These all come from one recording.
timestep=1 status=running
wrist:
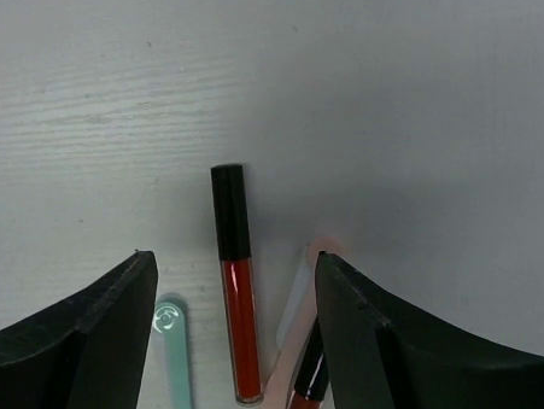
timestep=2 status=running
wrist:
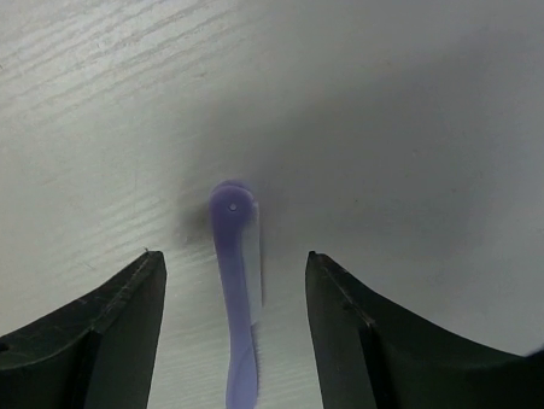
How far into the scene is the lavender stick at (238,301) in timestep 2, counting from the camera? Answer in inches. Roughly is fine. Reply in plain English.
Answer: The camera sees the lavender stick at (238,301) in timestep 2 at a depth of 7 inches.
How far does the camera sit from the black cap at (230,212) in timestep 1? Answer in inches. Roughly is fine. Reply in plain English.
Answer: Seen from the camera, the black cap at (230,212) in timestep 1 lies at a depth of 7 inches.
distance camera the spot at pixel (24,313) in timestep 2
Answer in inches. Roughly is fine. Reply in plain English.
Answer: From the lens, the spot at pixel (24,313) in timestep 2 is about 7 inches away.
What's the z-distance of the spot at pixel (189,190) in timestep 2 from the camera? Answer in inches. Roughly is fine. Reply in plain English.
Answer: The spot at pixel (189,190) in timestep 2 is at a depth of 6 inches.
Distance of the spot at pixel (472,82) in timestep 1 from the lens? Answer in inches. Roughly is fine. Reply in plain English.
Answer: The distance between the lens and the spot at pixel (472,82) in timestep 1 is 8 inches.
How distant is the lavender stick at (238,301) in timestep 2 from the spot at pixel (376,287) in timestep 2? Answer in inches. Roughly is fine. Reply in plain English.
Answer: A straight line from the spot at pixel (376,287) in timestep 2 to the lavender stick at (238,301) in timestep 2 would be 2 inches long.
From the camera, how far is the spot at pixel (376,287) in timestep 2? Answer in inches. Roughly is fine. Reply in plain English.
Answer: In camera coordinates, the spot at pixel (376,287) in timestep 2 has a depth of 7 inches.
